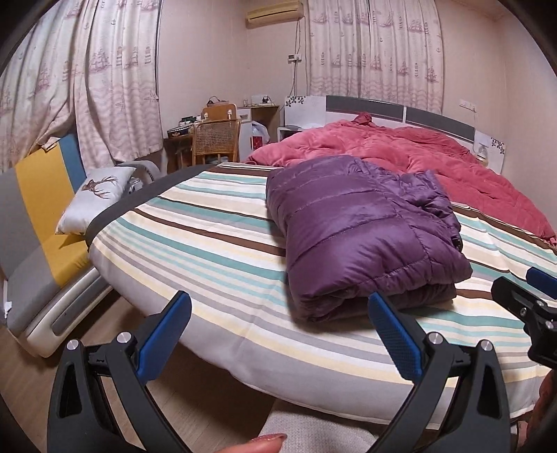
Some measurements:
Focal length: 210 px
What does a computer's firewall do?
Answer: It filters network traffic to block unwanted connections.
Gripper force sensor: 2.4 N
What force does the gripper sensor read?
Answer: The gripper force sensor reads 2.4 N.
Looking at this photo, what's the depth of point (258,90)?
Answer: 2434 mm
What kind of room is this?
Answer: It looks like a bedroom.
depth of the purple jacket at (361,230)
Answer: 241 mm
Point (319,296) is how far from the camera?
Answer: 221 mm
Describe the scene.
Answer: A large bed with a striped sheet fills most of the view, with a puffy purple item and a pink-red duvet lying on it. Behind it are patterned curtains, a desk with a chair and a wall-mounted air conditioner. Dark gripper parts with blue pads show at the bottom and right edges.
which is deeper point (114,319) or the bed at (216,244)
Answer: Point (114,319)
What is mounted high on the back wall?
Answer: An air conditioner
